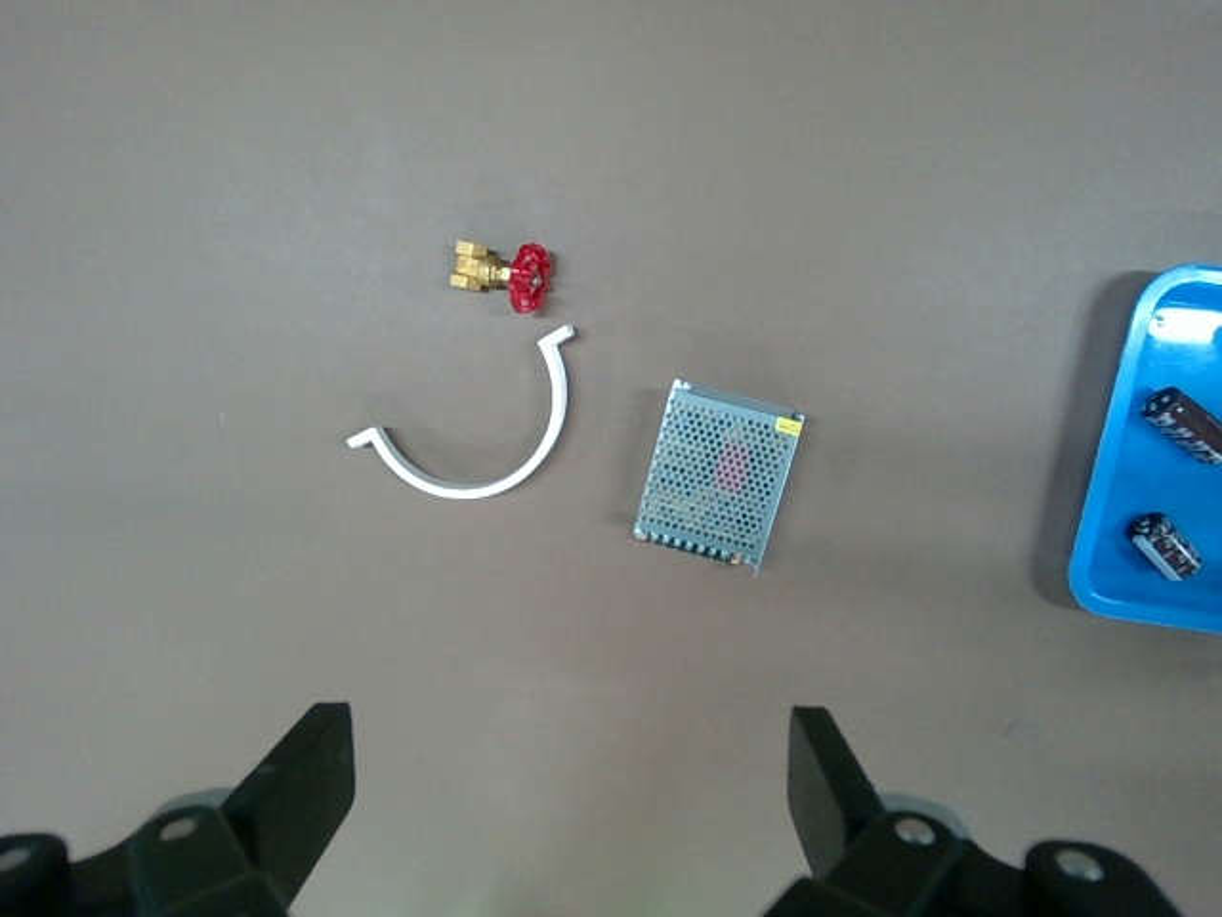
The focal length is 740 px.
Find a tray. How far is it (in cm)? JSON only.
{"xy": [1142, 472], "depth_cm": 56.7}
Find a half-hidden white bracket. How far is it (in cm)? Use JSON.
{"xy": [375, 438], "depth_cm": 58.0}
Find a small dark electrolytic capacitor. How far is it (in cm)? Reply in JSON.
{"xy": [1165, 545], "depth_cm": 55.1}
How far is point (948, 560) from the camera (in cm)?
59.2
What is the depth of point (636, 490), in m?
0.598
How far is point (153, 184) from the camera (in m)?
0.579
